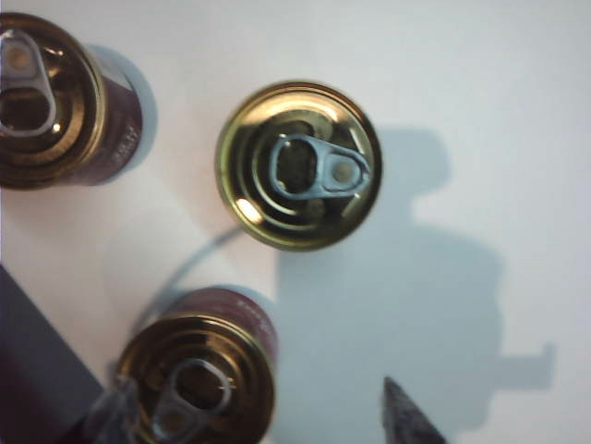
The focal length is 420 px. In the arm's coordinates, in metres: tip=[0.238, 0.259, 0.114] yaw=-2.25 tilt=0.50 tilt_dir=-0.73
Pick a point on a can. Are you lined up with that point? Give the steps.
Can: pixel (70, 111)
Going straight down, the gripper lands at: (277, 297)
Offset right in the image ≈ -0.065 m
Offset up in the image ≈ 0.068 m
Image right, in the arm's axes = (cos(yaw), sin(yaw)) = (cos(-2.25), sin(-2.25)) = (-0.628, -0.778)
Image up, in the arm's axes = (-sin(yaw), cos(yaw)) = (0.778, -0.628)
Move = offset right * image right + offset up * image up = -0.065 * (-0.628, -0.778) + 0.068 * (0.778, -0.628) = (0.094, 0.008) m
Goal = tip + move = (0.238, 0.259) + (0.094, 0.008) = (0.332, 0.267) m
Distance to move = sqrt(0.094^2 + 0.008^2) = 0.094 m
Lined up (within 0.02 m)? 0.094 >= 0.02, so no
